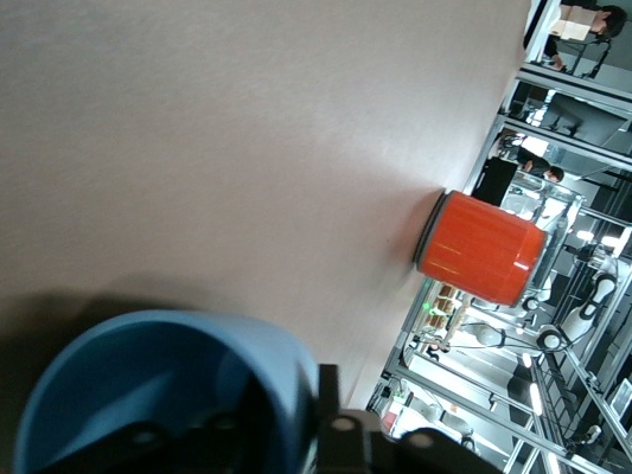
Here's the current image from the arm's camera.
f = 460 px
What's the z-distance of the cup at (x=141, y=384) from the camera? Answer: 17.1 cm
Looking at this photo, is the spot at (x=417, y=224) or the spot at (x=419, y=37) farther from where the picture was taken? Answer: The spot at (x=417, y=224)
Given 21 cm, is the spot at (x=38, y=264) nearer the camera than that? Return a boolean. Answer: True
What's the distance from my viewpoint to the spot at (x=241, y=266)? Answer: 22.2 cm
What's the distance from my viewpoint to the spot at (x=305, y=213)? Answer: 27.0 cm
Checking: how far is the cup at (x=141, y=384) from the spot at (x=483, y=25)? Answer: 56.5 cm
